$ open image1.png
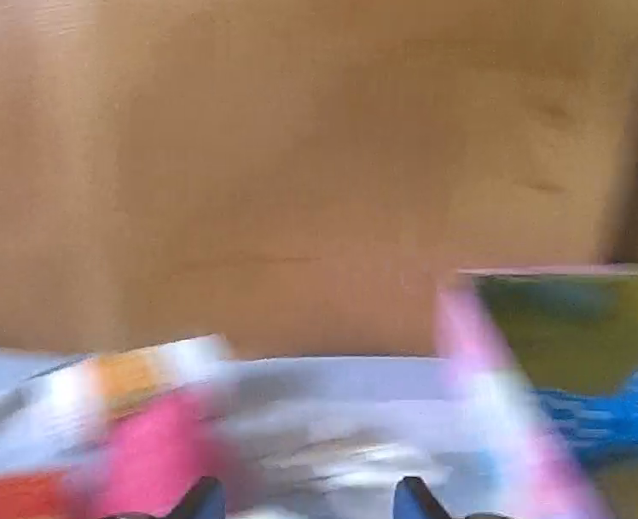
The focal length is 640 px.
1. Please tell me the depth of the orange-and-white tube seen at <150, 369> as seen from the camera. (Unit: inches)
13.3 inches
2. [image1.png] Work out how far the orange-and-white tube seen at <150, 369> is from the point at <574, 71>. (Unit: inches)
12.9 inches
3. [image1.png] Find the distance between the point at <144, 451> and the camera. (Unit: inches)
11.2 inches
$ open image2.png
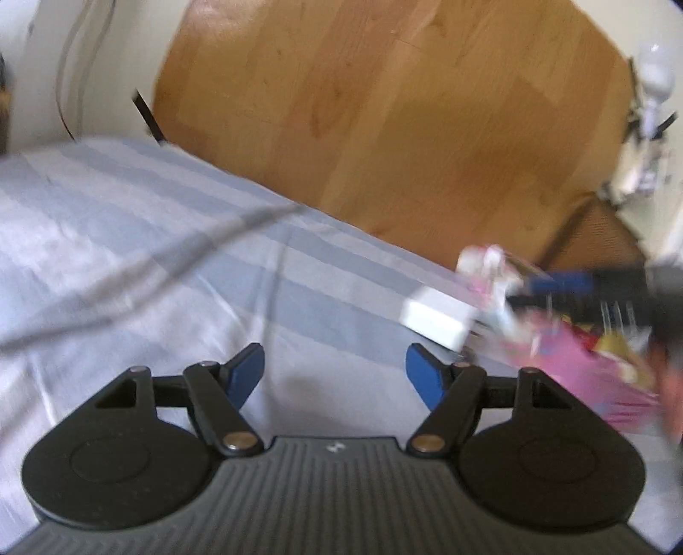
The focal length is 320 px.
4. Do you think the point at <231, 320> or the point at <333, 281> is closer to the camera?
The point at <231, 320>
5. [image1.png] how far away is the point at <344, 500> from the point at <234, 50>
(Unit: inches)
10.2 inches
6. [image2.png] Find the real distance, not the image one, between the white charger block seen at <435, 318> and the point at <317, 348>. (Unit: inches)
4.3 inches
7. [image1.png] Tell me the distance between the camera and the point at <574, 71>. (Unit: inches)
15.3 inches
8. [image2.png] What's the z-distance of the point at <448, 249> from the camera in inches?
19.3 inches
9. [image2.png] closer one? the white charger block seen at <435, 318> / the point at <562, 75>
The white charger block seen at <435, 318>
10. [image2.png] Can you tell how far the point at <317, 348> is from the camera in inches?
7.8 inches
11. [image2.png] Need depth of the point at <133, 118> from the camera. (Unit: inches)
15.2 inches
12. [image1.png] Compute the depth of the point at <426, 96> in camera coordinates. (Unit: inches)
15.3 inches
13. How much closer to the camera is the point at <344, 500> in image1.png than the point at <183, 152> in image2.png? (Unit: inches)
4.8 inches
